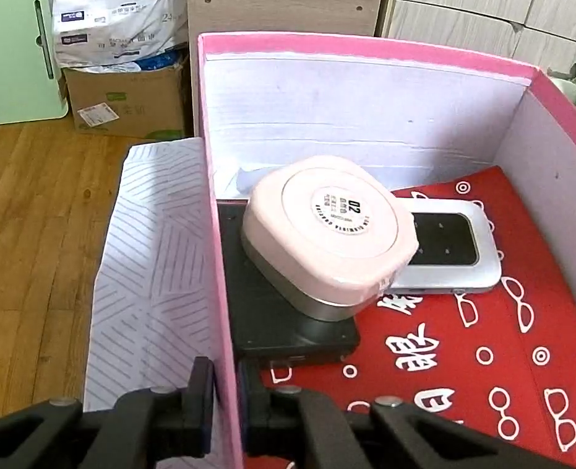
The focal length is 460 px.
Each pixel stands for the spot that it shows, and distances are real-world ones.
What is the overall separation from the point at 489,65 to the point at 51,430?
0.27 m

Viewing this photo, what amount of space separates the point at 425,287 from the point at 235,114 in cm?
13.6

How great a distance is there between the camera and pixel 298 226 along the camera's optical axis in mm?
202

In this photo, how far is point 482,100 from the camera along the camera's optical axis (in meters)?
0.26

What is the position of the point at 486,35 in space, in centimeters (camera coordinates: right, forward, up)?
(53.0, 106.1, 51.8)

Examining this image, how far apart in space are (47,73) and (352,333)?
58.15 inches

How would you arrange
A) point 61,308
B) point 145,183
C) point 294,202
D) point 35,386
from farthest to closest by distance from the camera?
point 61,308
point 35,386
point 145,183
point 294,202

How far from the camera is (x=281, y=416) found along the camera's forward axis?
0.319 ft

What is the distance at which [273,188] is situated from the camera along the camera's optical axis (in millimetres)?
211

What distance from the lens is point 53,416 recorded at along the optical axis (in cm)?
7.7

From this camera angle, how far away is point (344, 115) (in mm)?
259

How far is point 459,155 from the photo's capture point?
290 millimetres

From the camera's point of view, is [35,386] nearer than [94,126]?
Yes

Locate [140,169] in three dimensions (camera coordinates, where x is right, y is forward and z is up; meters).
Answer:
(-0.091, 0.279, 0.042)

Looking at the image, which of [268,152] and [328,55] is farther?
[268,152]

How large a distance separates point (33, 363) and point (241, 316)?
921mm

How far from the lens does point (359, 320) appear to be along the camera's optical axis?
223 millimetres

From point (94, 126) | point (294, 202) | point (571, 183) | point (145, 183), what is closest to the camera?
point (294, 202)

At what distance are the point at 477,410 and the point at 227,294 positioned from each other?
0.13m

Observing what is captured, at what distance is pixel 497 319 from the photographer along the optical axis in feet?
0.74

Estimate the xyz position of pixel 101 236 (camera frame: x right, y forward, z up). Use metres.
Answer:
(-0.480, 1.140, -0.001)

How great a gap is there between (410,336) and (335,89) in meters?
0.14

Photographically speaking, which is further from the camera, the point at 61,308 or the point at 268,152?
the point at 61,308
